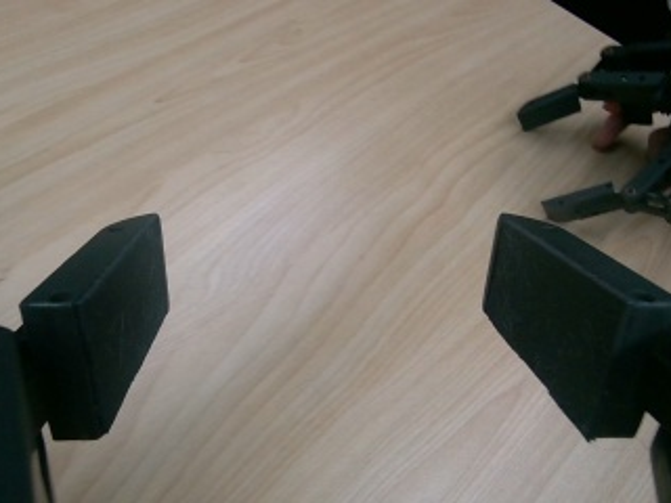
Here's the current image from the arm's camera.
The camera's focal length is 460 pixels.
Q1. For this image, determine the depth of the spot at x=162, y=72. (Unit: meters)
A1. The camera is 0.333 m from the spot at x=162, y=72.

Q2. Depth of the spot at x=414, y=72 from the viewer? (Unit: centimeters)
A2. 37.7 cm from the camera.

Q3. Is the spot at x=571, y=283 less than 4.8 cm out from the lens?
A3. No.

